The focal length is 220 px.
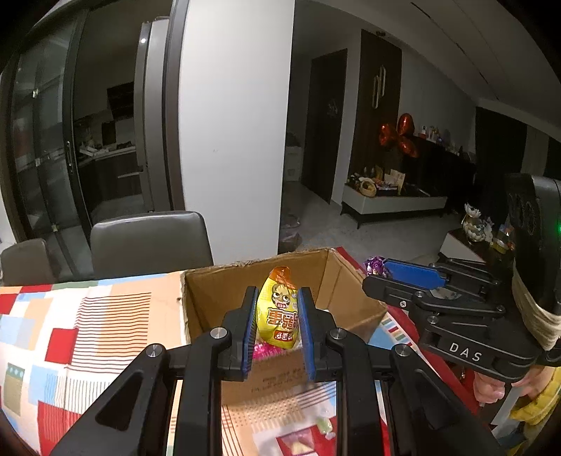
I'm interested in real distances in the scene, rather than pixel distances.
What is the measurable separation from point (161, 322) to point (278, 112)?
1134 mm

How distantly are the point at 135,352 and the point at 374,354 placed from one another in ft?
1.312

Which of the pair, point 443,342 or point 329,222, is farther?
point 329,222

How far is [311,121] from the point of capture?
2876 millimetres

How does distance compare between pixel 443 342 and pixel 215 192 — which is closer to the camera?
pixel 443 342

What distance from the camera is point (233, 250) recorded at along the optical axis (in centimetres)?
144.8

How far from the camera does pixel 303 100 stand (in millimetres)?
2896

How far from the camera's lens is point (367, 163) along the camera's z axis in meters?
2.286

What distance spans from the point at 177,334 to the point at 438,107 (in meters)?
3.834

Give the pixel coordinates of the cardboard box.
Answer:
[344, 291]

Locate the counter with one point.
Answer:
(88, 330)

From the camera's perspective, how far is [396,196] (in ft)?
7.240

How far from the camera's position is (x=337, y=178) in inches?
100.50

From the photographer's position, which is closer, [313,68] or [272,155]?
[272,155]

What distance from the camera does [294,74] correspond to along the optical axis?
2685mm

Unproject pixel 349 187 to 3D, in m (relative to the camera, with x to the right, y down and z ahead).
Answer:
(0.793, -0.571, 2.267)

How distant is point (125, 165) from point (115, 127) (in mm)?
821

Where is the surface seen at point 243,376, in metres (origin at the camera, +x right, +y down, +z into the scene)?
(-0.013, 0.050, 0.067)

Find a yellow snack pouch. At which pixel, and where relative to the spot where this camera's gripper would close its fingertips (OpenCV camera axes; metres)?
(278, 312), offset (0.000, 0.003, -0.024)

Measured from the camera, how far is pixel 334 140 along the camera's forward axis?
8.060ft
